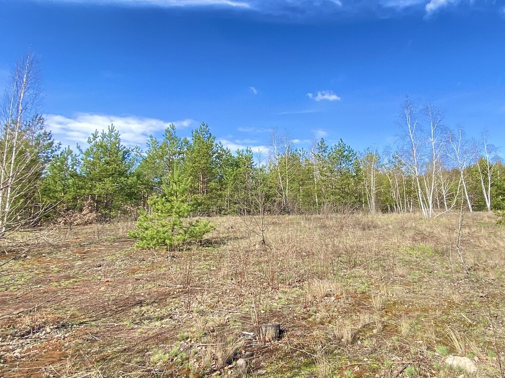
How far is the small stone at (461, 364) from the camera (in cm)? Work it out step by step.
Edges: (445, 358), (476, 370)
Physical span ≈ 37.8 cm
Span in pixels = √((476 − 445)² + (370 − 358)²) = 33 px
Focal length ≈ 300 px
Distance from the camera = focal length × physical span / span in pixels = 300 × 37.8 / 33 = 343.6 cm
